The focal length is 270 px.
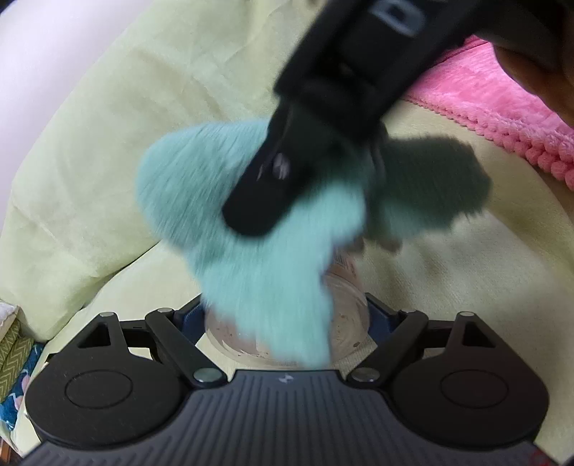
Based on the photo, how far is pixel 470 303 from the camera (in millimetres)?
162

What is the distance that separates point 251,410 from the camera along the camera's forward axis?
48mm

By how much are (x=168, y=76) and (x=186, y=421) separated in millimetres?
560

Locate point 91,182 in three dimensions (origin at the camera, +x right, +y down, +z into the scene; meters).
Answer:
(-0.488, -0.128, 0.530)

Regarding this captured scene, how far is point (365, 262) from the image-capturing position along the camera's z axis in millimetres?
249

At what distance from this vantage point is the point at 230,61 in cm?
42.6

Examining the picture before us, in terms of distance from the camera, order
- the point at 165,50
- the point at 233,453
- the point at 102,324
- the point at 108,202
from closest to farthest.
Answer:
the point at 233,453, the point at 102,324, the point at 165,50, the point at 108,202

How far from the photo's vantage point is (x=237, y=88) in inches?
17.80

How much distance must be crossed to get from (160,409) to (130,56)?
0.629m

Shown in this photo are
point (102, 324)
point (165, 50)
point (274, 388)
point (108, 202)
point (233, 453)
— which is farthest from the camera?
point (108, 202)

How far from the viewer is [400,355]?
67mm

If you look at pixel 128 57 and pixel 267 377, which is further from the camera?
pixel 128 57

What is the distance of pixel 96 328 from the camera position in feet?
0.251

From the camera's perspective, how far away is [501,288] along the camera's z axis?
0.492 feet

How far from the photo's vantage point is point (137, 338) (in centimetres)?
8.9

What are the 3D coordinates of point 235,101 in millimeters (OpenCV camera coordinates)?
(-99, -254, 464)

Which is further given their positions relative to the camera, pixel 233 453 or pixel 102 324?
pixel 102 324

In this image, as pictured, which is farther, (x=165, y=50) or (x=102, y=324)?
(x=165, y=50)

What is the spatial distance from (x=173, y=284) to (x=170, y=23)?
20.35 inches

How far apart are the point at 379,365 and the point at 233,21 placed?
0.560 metres

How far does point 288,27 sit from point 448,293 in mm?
491

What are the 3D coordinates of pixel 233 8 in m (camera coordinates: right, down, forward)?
(-0.103, -0.436, 0.372)

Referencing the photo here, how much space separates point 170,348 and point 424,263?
211 millimetres
